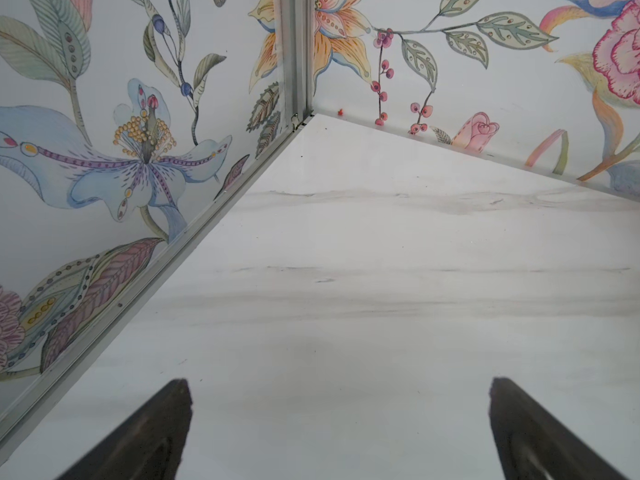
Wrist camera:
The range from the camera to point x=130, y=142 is 0.28 m.
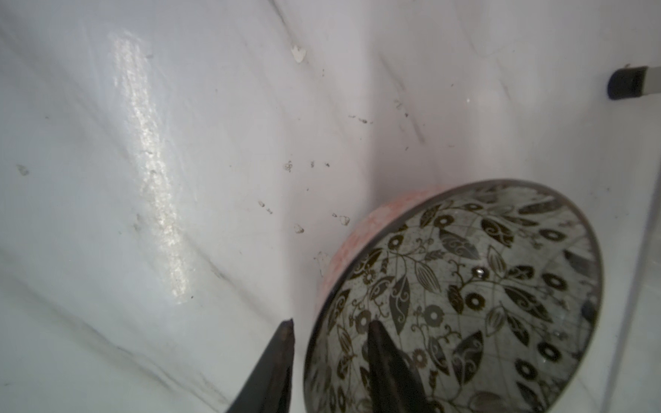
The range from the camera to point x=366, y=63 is 0.11 m.
